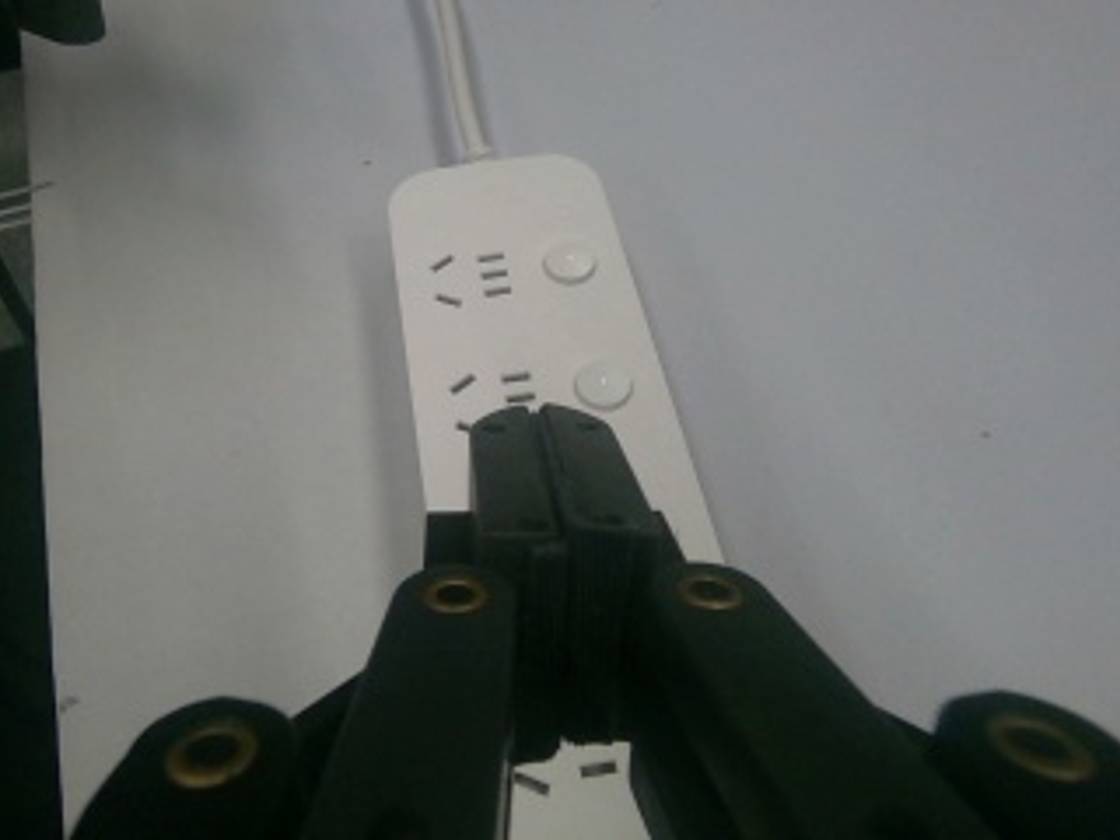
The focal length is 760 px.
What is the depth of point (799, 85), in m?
0.303
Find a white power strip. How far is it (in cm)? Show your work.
Position in the image: (519, 306)
Endpoints: (410, 386), (657, 354)
Apparent span = √((657 - 410)² + (386 - 354)²) = 249 px
Actual span ≈ 6.7 cm
Depth = focal length · actual span / apparent span = 760 · 6.7 / 249 = 20.4 cm
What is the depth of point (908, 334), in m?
0.244
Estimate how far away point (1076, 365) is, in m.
0.236
